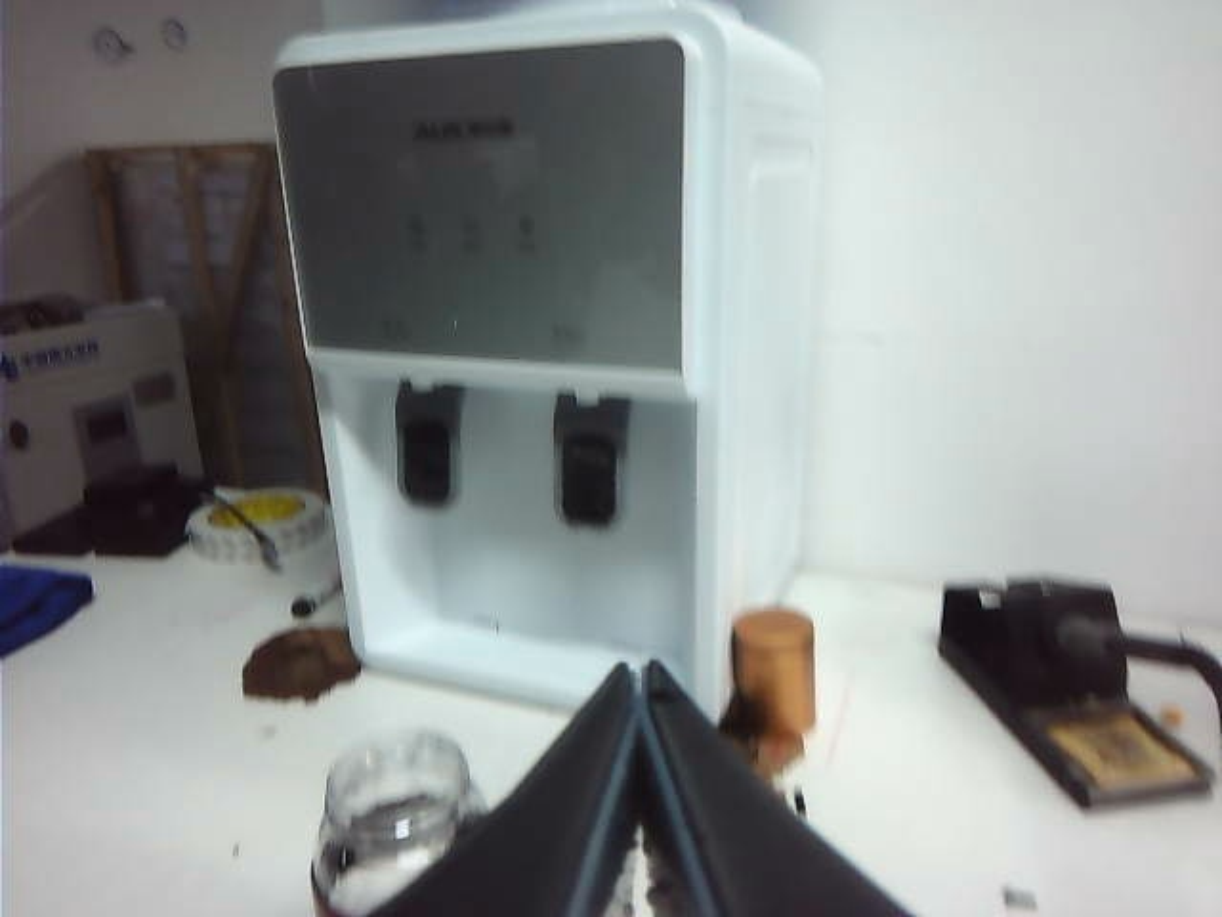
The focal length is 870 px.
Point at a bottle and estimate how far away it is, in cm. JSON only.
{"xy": [392, 824], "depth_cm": 27.6}
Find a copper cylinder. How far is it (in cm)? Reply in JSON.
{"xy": [774, 669], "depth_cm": 49.1}
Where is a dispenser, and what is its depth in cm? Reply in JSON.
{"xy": [537, 287], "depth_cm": 43.2}
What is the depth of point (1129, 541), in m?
0.628
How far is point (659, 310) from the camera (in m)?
0.415
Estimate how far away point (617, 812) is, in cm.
7.5
